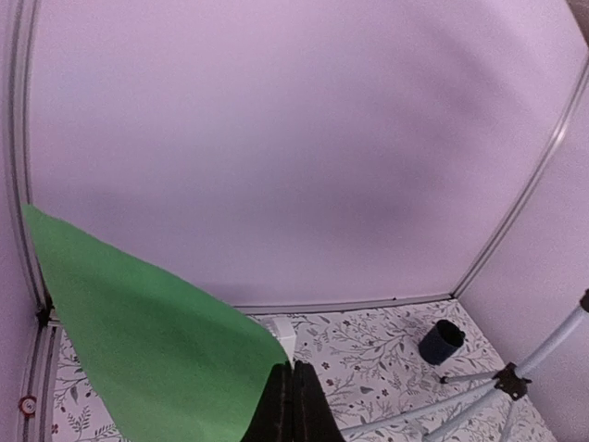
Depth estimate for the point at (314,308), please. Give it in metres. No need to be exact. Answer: Around 0.73 metres.
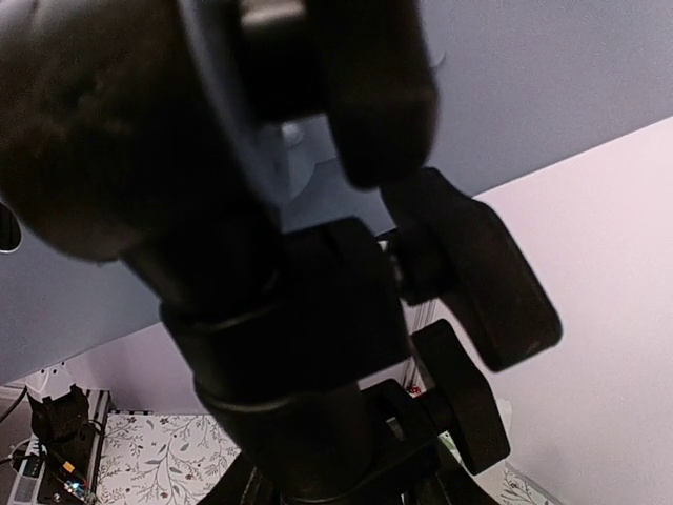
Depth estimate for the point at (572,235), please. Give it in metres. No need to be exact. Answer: Around 0.55 metres.
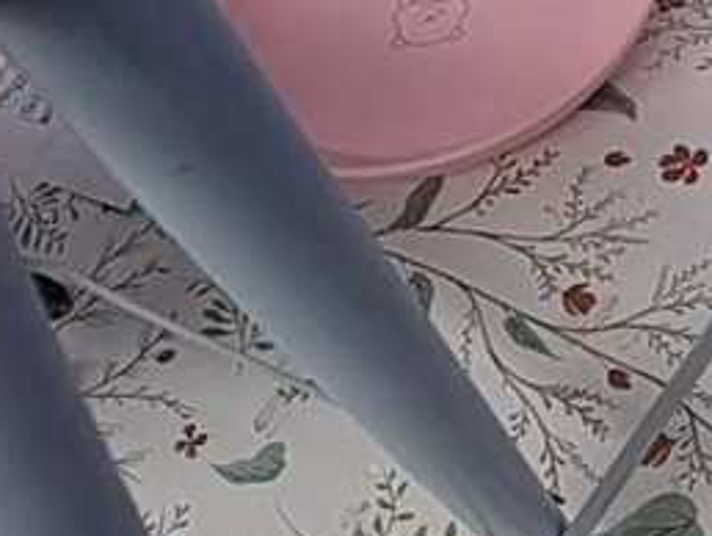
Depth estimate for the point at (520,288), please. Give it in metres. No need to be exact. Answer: Around 0.30 metres.
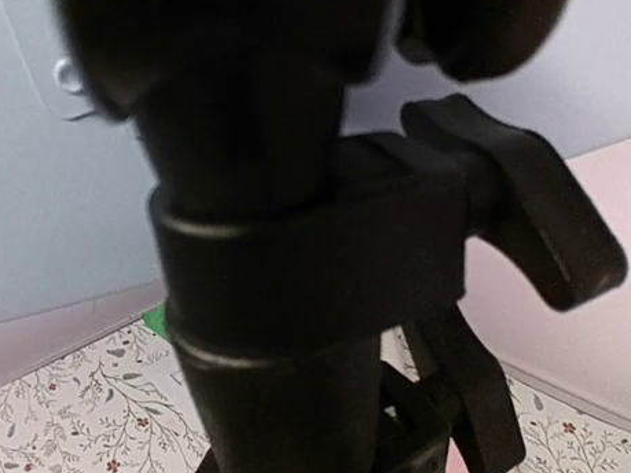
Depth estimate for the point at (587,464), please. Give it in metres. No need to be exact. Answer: Around 0.45 metres.
